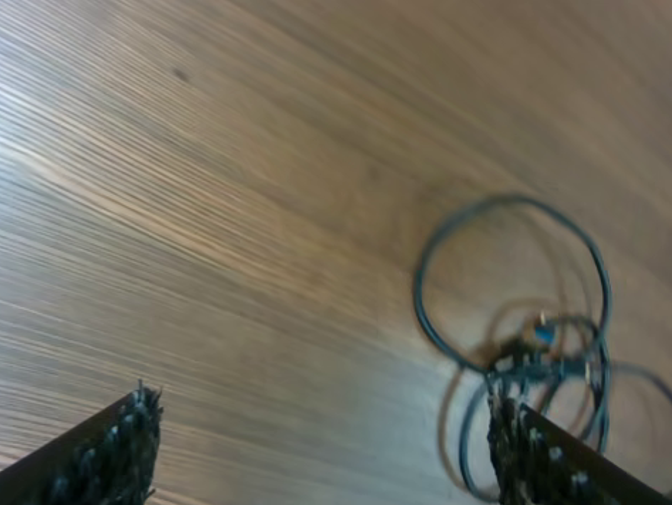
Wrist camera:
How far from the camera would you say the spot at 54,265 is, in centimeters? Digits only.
22.6
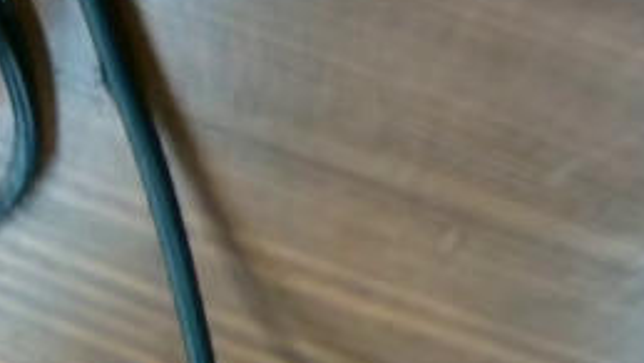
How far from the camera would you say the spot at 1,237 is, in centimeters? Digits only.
17.7
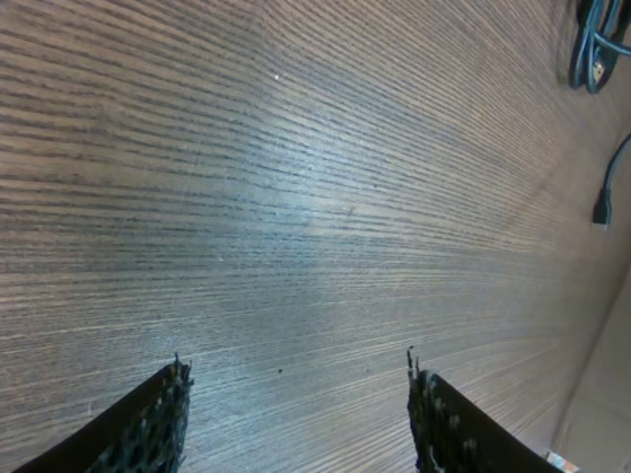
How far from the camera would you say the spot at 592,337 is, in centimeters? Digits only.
74.6
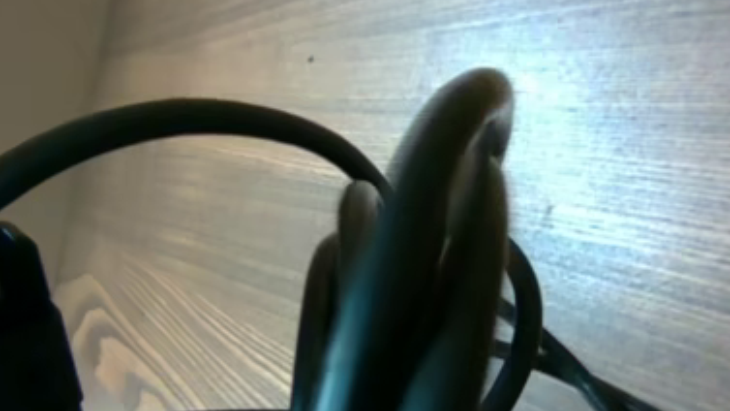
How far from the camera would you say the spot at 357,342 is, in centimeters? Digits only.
6.7
